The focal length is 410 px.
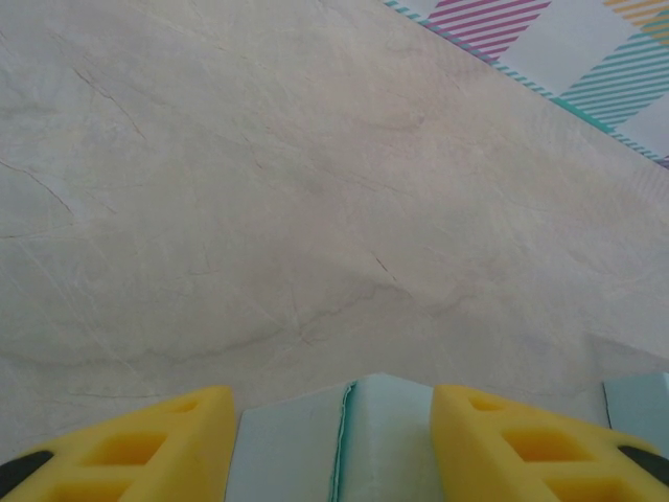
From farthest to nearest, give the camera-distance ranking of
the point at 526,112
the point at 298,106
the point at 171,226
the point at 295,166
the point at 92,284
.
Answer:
the point at 526,112 → the point at 298,106 → the point at 295,166 → the point at 171,226 → the point at 92,284

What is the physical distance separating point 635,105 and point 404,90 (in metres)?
0.305

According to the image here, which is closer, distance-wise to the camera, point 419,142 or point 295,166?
point 295,166

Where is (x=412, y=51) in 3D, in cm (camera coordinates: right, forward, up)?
(7.2, 34.9, 17.1)

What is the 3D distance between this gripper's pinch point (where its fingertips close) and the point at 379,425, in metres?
0.012

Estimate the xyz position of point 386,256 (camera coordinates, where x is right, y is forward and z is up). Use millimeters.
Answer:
(35, 248, -3)

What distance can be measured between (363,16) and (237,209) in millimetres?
226

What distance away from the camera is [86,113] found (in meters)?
0.205

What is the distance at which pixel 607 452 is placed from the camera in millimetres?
62

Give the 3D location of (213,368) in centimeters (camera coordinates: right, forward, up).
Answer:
(-5.1, 18.2, -5.2)

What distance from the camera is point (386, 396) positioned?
0.099 metres

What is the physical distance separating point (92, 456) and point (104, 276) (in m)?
0.131

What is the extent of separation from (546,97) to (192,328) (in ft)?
1.359

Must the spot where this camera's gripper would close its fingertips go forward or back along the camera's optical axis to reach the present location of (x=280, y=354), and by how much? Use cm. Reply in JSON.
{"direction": "forward", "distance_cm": 10.4}

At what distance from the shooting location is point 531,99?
40.2cm

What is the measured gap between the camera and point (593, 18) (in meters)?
0.377

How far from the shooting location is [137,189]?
0.200m

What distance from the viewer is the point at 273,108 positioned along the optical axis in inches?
10.15

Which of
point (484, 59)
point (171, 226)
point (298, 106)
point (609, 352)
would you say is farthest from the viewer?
point (484, 59)

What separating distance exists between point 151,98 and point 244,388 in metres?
0.162

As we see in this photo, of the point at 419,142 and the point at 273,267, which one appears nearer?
the point at 273,267

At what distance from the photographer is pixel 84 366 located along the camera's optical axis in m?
0.162

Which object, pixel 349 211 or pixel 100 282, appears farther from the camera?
pixel 349 211

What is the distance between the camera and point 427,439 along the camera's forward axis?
9.3cm

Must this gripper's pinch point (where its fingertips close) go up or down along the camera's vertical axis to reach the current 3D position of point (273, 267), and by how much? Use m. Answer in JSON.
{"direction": "up", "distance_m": 0.027}

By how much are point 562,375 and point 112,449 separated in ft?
0.922

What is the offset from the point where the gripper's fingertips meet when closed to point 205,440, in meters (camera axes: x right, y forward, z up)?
(-0.023, -0.018, 0.001)
